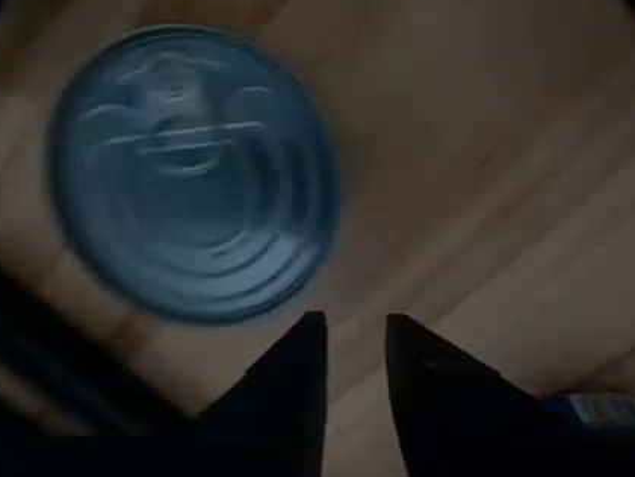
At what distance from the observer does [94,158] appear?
0.532 ft

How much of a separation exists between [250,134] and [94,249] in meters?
0.069

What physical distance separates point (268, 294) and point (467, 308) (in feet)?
0.232

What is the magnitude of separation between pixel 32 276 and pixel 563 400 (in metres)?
0.203

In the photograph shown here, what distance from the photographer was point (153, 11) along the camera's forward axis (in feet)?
0.498

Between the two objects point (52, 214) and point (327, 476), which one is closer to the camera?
point (52, 214)

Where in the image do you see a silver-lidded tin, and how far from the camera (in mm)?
(192,173), 161 mm

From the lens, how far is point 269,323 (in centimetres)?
18.2

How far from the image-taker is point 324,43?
15.0 cm

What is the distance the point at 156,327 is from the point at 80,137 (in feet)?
0.244

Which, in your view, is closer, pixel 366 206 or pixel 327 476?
pixel 366 206

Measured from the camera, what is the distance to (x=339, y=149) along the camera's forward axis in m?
0.159

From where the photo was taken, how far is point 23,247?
182 mm

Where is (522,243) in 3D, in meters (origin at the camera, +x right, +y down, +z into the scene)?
(0.069, 0.002, 0.163)

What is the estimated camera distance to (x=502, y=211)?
161mm

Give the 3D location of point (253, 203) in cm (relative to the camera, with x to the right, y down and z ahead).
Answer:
(-2.1, -1.1, 16.3)

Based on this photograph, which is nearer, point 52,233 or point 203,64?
point 203,64

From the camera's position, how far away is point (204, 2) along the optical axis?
150 millimetres
